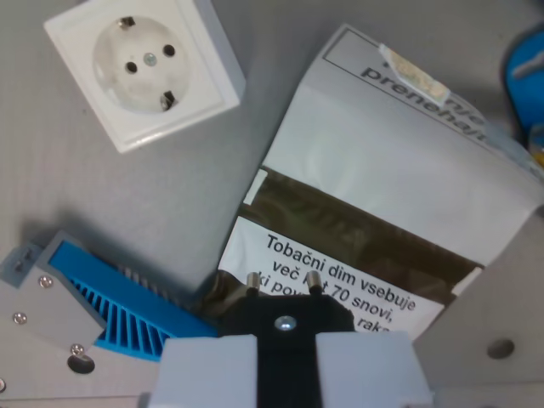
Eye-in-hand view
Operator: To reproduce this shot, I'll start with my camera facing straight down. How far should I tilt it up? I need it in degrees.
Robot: 25 deg
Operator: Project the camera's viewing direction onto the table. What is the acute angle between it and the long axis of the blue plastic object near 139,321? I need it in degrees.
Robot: 51 deg
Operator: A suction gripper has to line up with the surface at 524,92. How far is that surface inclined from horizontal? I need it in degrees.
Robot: 17 deg
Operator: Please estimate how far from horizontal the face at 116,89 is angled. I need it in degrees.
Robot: 72 deg
